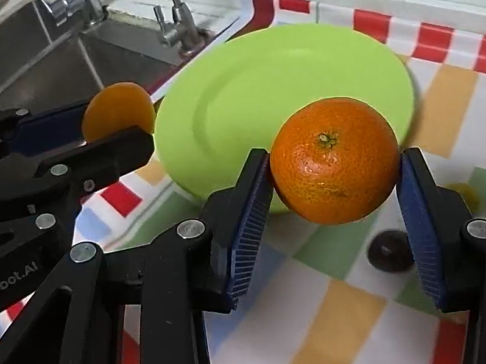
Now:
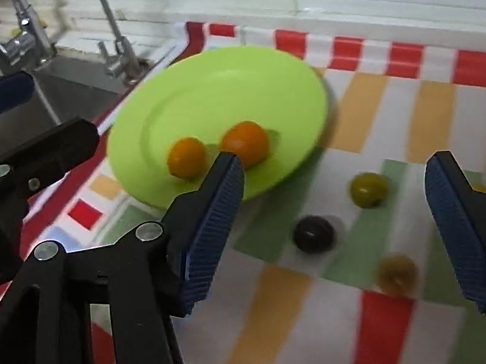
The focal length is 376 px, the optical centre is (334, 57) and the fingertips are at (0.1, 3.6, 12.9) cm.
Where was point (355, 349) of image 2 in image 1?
out of view
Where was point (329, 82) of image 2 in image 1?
[414, 73]
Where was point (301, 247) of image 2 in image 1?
[375, 264]
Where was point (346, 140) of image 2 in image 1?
[433, 141]
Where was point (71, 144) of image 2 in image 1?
[127, 152]
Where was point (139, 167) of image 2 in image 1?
[191, 151]
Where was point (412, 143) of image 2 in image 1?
out of view
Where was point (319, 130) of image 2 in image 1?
[402, 126]
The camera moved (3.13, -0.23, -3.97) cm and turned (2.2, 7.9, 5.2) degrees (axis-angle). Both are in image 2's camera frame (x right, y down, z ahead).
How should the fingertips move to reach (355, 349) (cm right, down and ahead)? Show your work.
In image 1: out of view, so can't triangulate
Depth by eye ≈ 17.3 cm
Right of the camera ≈ 1.3 cm
Down from the camera ≈ 17.3 cm
Offset = (right, down, depth) − fingertips = (1.3, 17.3, 17.3) − (0.1, 3.6, 12.9) = (1.2, 13.7, 4.4) cm
Between the fingers? no
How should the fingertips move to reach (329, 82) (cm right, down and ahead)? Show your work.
In image 1: (414, 73)
Lens distortion: small
Without the rotation = (414, 73) rotated by (-2.2, -7.9, -5.2) degrees = (363, 82)
Parallax in x = 363 − 329 = 34 px
Pixels from centre = 363 − 334 = 29 px
Depth = (focal length × move right − pixels from centre × move ahead) / parallax = (376 × 3.13 − 29 × (-3.97)) / 34 = (1176.88 − (-115.13)) / 34 = 1292.01 / 34 = 38.0 cm
Right of the camera = (x − centre x) × depth / focal length = (329 − 334) × 38.0 / 376 = -0.5 cm
Down from the camera = (y − centre y) × depth / focal length = (82 − 57) × 38.0 / 376 = 2.5 cm
Offset = (right, down, depth) − fingertips = (-0.5, 2.5, 38.0) − (0.1, 3.6, 12.9) = (-0.6, -1.1, 25.1) cm
Between the fingers? no
